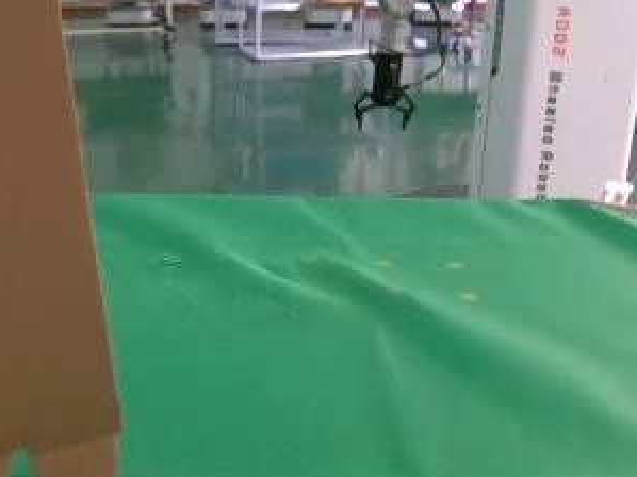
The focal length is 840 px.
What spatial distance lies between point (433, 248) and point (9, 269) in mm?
435

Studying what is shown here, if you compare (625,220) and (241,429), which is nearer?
(241,429)

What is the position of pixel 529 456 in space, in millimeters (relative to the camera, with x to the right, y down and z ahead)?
(108, 113, 439)

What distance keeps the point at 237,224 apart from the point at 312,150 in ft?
7.863

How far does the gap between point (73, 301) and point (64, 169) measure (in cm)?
5.6

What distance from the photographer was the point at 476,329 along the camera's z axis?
0.568 metres

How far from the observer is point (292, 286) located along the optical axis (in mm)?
628

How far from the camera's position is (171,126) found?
3350 millimetres

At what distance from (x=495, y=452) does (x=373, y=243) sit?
28.7 centimetres

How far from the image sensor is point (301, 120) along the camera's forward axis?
349.1 centimetres

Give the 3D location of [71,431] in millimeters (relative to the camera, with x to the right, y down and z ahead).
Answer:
(-108, 84, 353)

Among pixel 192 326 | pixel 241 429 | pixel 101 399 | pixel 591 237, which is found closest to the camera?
pixel 101 399

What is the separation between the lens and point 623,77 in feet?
5.081

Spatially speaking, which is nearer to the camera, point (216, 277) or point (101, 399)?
point (101, 399)

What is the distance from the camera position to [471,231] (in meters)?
0.728

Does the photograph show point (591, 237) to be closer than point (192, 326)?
No

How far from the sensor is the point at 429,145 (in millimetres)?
3223

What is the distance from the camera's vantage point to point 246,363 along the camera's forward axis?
0.525 m

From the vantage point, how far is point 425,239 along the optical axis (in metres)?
0.713

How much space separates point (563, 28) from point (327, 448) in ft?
4.017

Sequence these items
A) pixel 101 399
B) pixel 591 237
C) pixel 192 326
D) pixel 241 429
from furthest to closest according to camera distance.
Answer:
pixel 591 237 → pixel 192 326 → pixel 241 429 → pixel 101 399

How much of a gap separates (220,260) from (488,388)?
259 mm

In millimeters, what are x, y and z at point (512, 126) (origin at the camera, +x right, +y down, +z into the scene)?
(348, -202, 1561)
